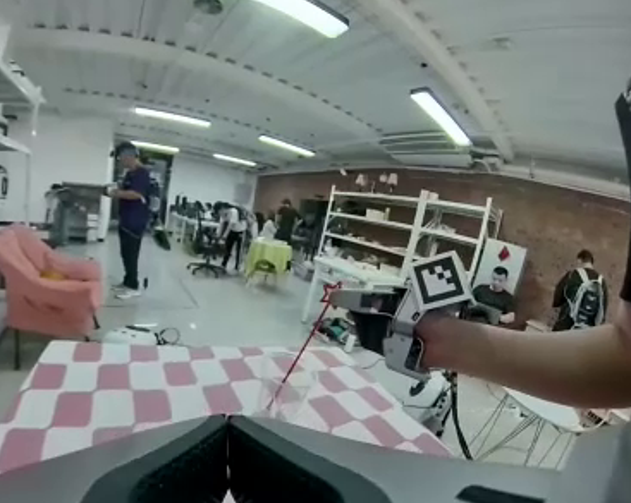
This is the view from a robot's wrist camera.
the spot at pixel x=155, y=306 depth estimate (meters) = 2.3
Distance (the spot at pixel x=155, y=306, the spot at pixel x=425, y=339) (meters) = 2.7
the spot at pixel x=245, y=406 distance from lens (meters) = 0.4
